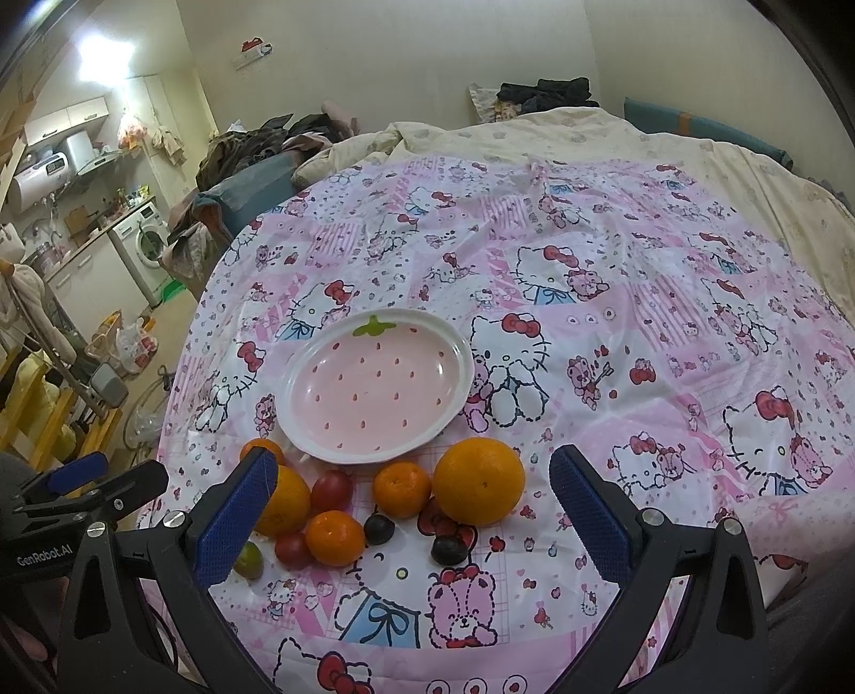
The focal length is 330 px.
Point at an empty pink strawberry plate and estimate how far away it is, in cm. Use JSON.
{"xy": [455, 395], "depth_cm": 28.9}
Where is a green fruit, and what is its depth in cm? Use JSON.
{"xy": [249, 559], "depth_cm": 19.6}
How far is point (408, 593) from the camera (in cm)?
17.7
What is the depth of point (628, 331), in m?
0.29
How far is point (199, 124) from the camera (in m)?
2.19
